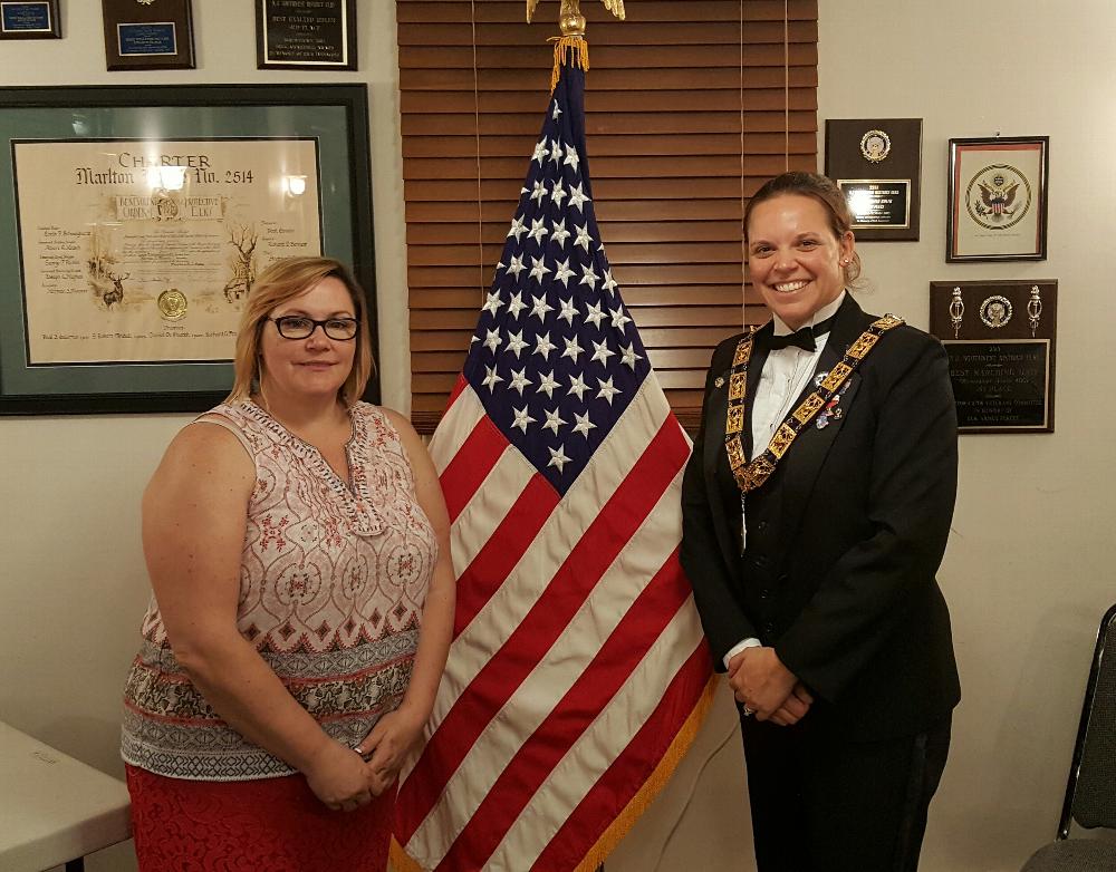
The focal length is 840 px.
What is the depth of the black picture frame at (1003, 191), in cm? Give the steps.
Edges: (997, 135), (997, 261)
True size ≈ 29.1 cm
Size in the image = 261 − 135 = 126 px
Depth = focal length × true size / size in the image = 840 × 29.1 / 126 = 194.0 cm
